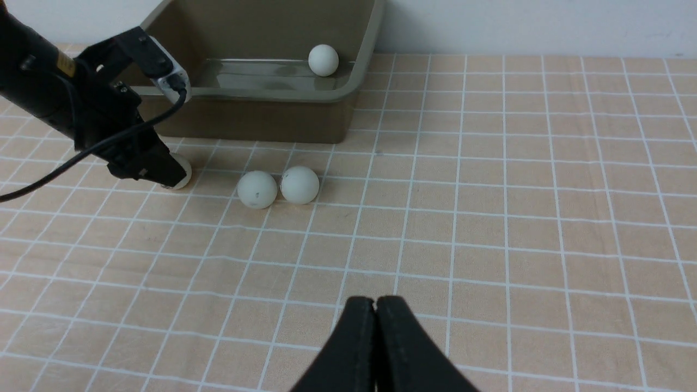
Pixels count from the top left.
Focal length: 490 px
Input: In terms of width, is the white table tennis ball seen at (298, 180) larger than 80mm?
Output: no
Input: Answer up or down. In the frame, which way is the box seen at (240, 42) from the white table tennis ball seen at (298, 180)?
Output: up
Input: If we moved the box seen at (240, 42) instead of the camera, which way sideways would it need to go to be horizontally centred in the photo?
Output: right
